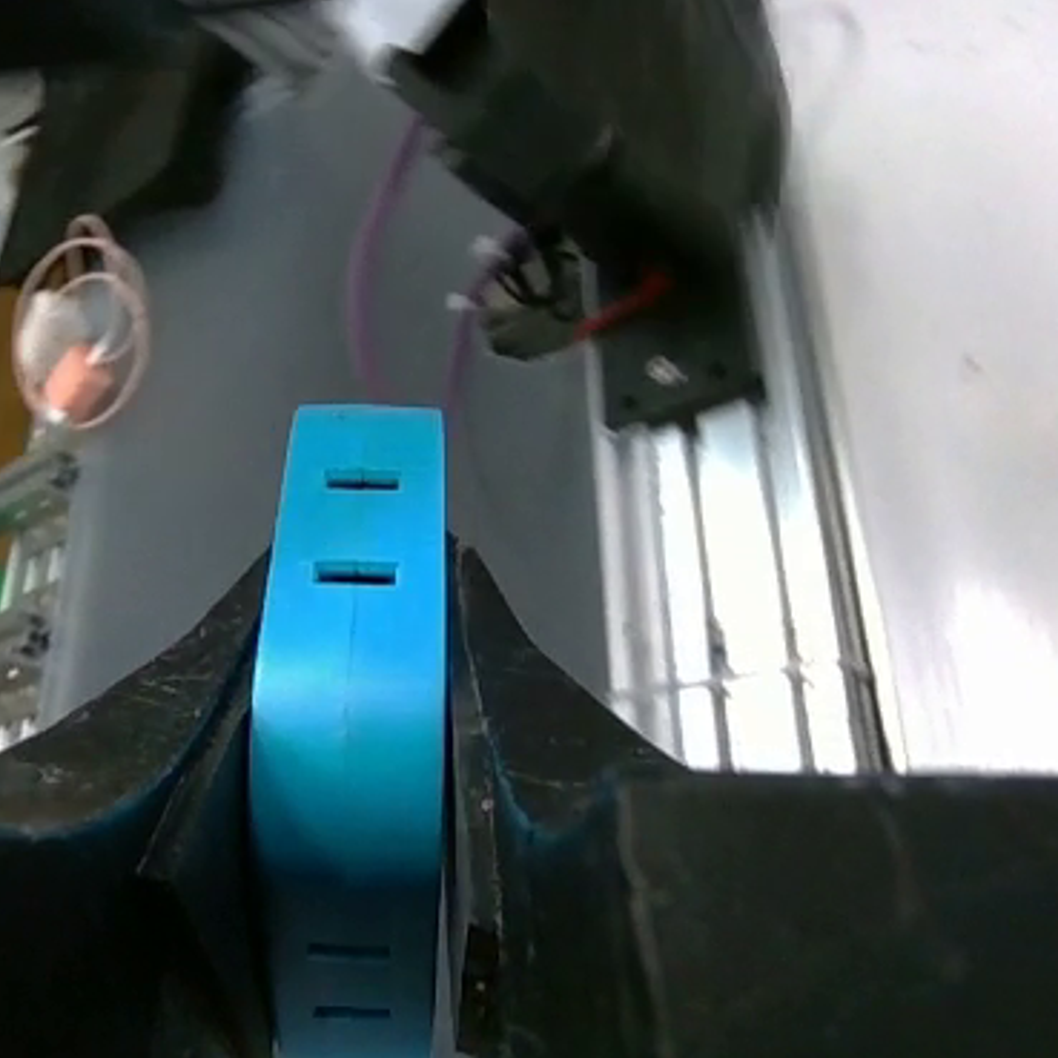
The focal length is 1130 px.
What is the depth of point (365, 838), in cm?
4.1
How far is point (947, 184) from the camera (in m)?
0.415
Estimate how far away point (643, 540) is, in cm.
44.5
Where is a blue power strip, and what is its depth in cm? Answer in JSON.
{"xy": [348, 703], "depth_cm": 9.2}
